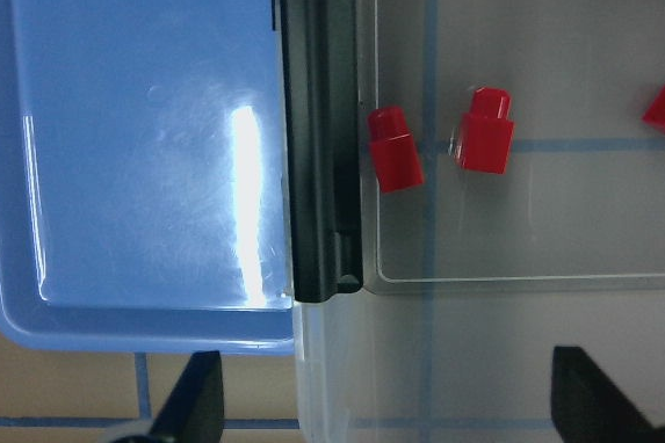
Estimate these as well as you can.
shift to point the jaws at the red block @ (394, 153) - 0.022 m to the right and 0.042 m up
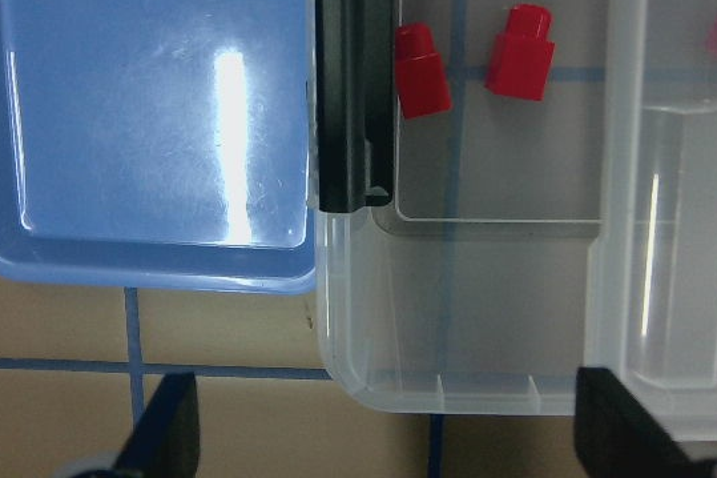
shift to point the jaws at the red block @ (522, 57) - 0.102 m to the right and 0.095 m up
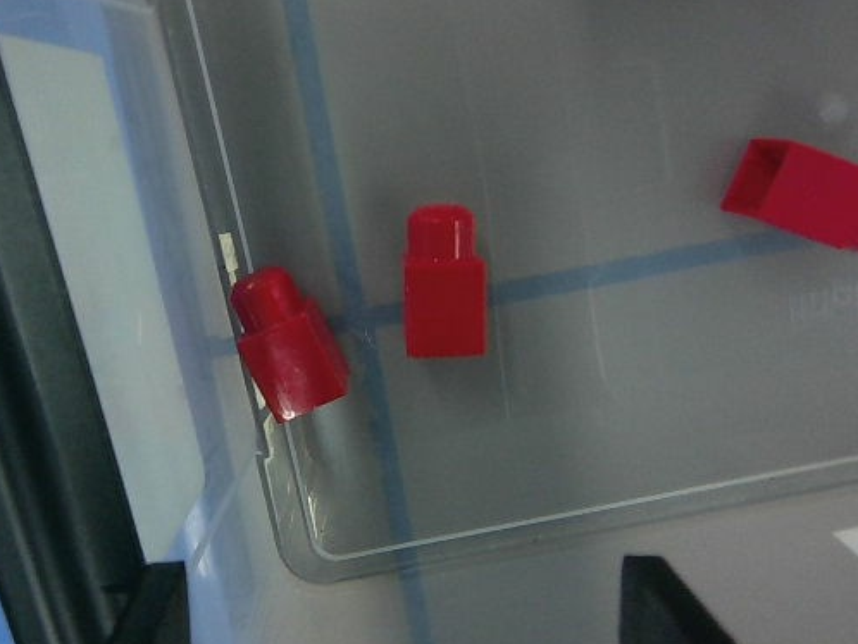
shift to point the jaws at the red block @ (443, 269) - 0.026 m to the right and 0.052 m up
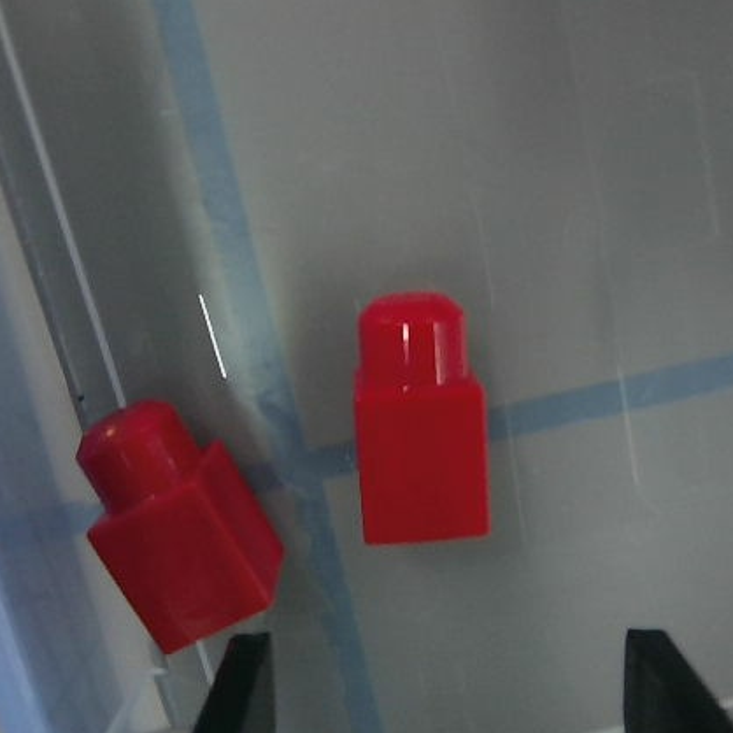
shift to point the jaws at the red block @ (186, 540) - 0.060 m to the left and 0.014 m up
